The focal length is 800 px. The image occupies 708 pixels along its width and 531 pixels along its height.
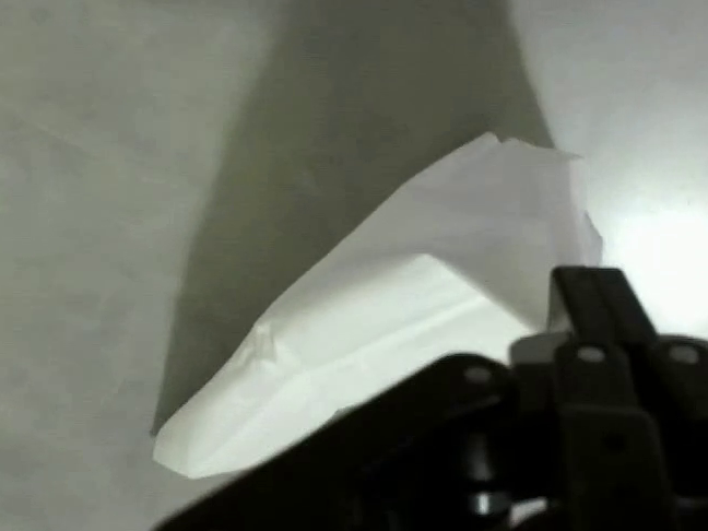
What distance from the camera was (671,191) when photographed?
0.268m

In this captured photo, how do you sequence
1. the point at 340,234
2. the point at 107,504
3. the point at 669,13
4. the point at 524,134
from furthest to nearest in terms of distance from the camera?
the point at 107,504
the point at 340,234
the point at 524,134
the point at 669,13

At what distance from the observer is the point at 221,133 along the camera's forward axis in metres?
0.283

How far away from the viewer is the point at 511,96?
26.0 centimetres

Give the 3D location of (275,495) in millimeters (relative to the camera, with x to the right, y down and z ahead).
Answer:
(-9, 27, 97)

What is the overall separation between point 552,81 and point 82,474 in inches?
10.55

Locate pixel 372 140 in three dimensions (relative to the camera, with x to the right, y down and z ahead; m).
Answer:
(0.006, -0.043, 0.276)

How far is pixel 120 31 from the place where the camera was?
0.886 feet

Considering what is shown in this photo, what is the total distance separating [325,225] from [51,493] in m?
0.194

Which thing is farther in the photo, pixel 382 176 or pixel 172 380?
pixel 172 380

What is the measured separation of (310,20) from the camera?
25.8 centimetres

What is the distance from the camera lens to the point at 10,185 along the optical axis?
30.6 cm

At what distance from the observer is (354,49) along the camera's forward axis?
261 mm

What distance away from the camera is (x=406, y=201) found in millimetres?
273

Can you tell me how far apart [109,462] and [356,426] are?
291mm

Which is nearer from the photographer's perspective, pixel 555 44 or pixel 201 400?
pixel 555 44

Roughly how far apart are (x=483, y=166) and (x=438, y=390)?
158 mm

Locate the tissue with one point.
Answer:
(375, 360)
